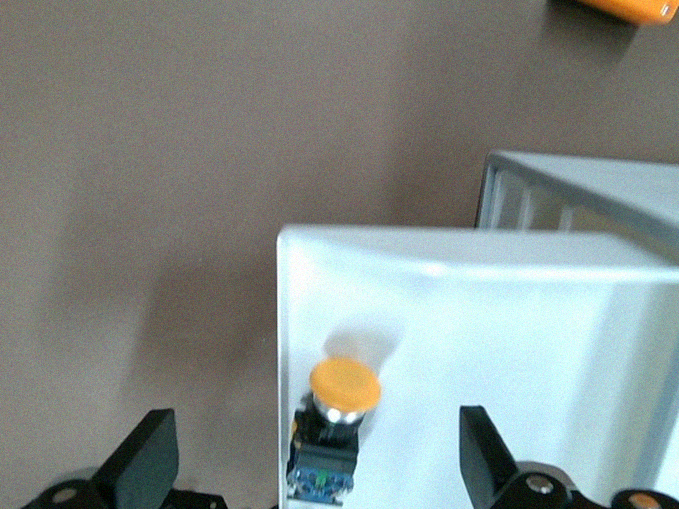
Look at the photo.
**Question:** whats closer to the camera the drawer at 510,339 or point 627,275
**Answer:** Point 627,275 is closer.

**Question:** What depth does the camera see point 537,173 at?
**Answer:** I'd say 335 mm.

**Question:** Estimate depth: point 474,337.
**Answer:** It's 241 mm away.

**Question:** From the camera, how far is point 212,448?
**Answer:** That's 554 mm.

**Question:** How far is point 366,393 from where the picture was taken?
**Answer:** About 242 mm from the camera.

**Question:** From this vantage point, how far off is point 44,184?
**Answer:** 442 mm from the camera.

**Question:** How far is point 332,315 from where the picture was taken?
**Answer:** Its depth is about 242 mm.

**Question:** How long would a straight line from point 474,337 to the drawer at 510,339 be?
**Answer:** That's roughly 18 mm.

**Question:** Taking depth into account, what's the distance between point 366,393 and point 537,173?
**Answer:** Roughly 202 mm in a straight line.

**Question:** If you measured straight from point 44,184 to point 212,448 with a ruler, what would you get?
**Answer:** approx 331 mm

